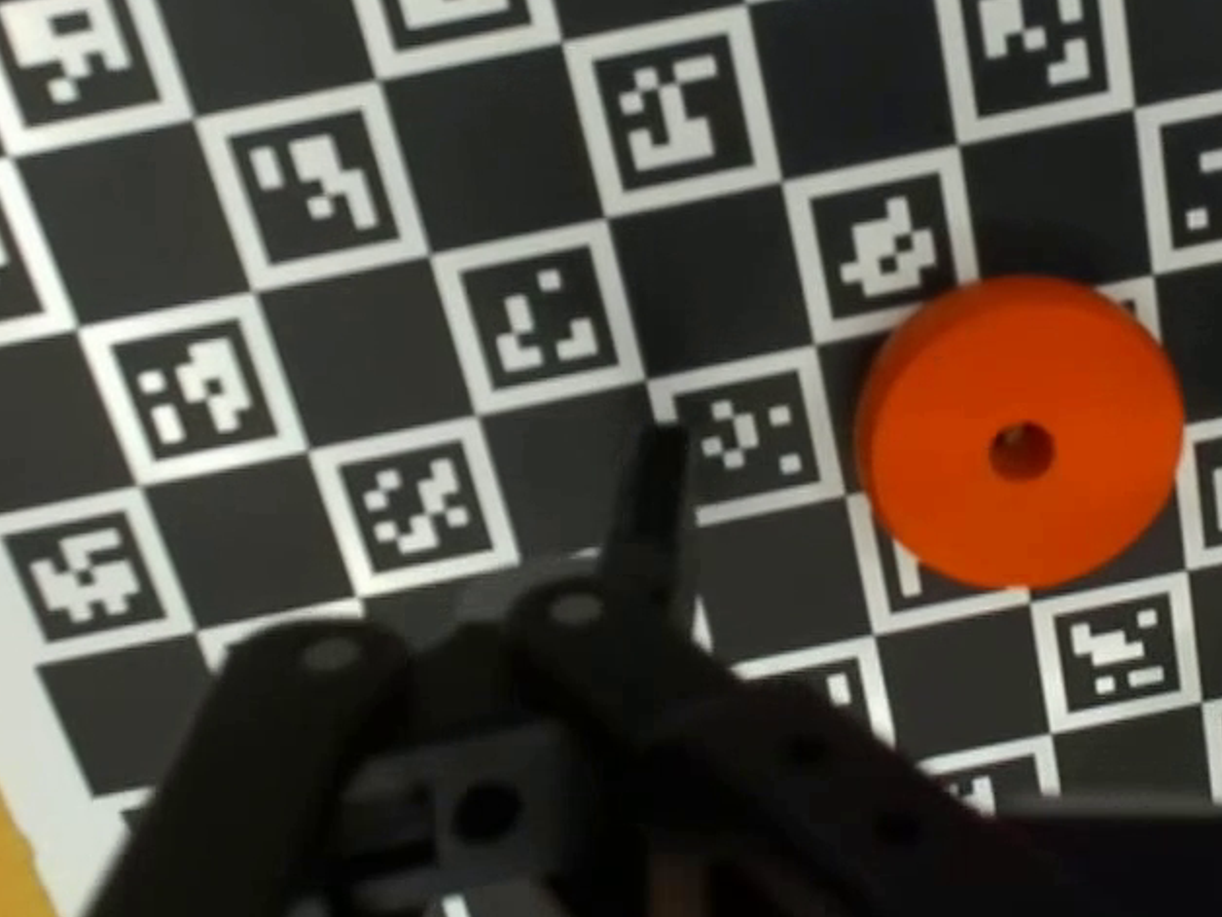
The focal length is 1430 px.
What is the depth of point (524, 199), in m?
0.157
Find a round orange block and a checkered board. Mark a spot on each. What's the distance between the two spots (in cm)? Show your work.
Round orange block: pixel (1024, 402), depth ≈ 15.7 cm
Checkered board: pixel (394, 2), depth ≈ 14.9 cm
Offset in the image plane ≈ 7.9 cm
Depth offset = 15.7 - 14.9 = 0.8 cm
Distance = √(offset in the image plane² + depth offset²) = √(7.9² + 0.8²) = 7.9 cm
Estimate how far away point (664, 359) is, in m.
0.164
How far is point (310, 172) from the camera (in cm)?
15.4
